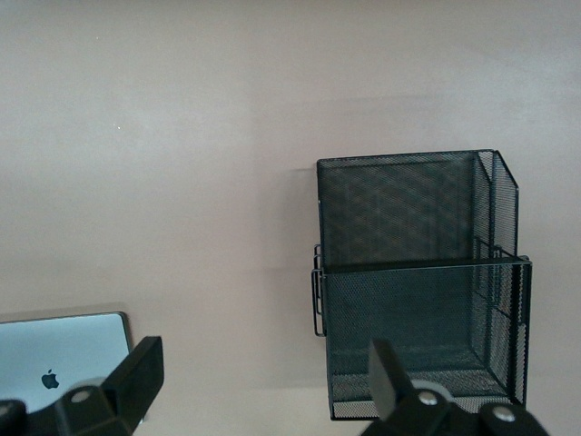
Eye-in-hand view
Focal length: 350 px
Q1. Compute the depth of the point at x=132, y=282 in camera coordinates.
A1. 0.591 meters

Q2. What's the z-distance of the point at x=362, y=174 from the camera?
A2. 0.547 meters

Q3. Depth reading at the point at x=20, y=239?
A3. 0.586 meters

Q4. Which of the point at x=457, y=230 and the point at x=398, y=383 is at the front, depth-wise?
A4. The point at x=398, y=383

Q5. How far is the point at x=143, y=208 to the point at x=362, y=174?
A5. 0.355 meters

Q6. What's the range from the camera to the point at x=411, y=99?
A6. 0.529 meters

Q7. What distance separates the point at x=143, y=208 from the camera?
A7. 0.570 meters

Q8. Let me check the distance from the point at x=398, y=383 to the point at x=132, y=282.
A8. 0.568 meters

